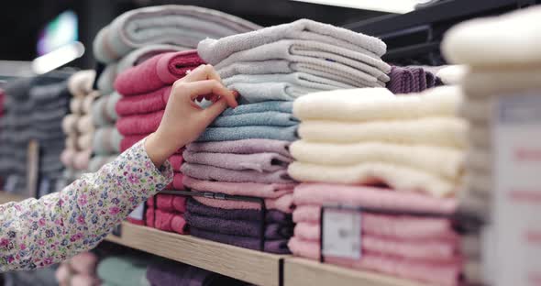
closest between the hand towel @ (291, 32) and the beige towel @ (381, 155) = The beige towel
camera range to the pink towel @ (382, 225) = 1.38 metres
the purple towel @ (234, 174) to the beige towel @ (381, 155) straight line = 0.40 metres
greater camera distance (the light pink folded towel @ (370, 198), the dark purple towel @ (239, 226)) = The dark purple towel
measured distance the dark purple towel @ (239, 226) to the hand towel @ (291, 32) = 0.36 metres
